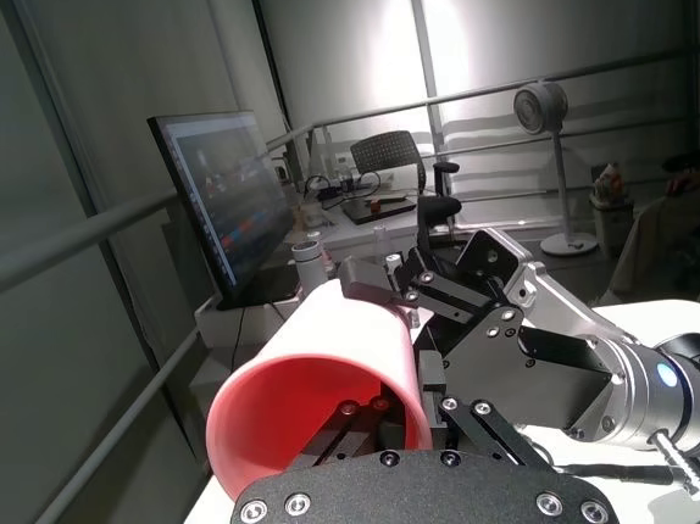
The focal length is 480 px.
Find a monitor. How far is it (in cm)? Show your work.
Pixel: (217, 161)
Edge pixels: (199, 114), (262, 264)
Apparent size = √((262 - 199)² + (264 - 114)²) = 163 px
Actual size ≈ 35.8 cm
Depth = focal length × actual size / apparent size = 480 × 35.8 / 163 = 105.4 cm
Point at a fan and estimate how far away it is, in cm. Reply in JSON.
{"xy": [540, 102], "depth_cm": 247.4}
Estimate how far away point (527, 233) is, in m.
3.162
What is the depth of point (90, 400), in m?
1.030
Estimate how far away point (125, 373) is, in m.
1.156
